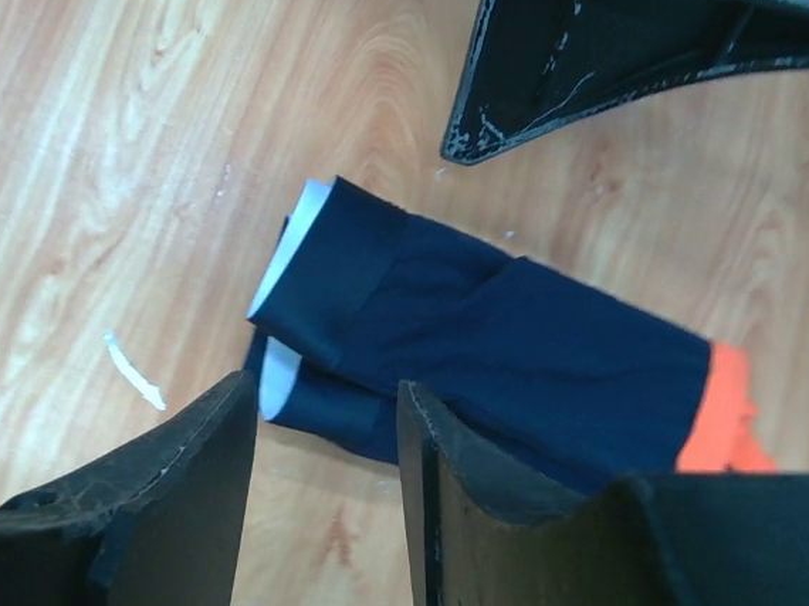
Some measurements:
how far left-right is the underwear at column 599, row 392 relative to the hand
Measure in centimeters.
Probably 10.2 cm right.
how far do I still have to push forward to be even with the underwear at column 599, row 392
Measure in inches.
1.8 in.
